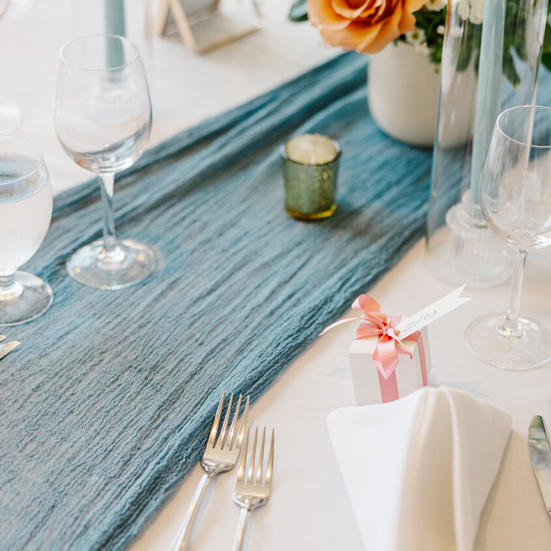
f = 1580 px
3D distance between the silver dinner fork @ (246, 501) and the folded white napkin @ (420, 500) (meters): 0.126
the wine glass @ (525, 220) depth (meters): 1.191
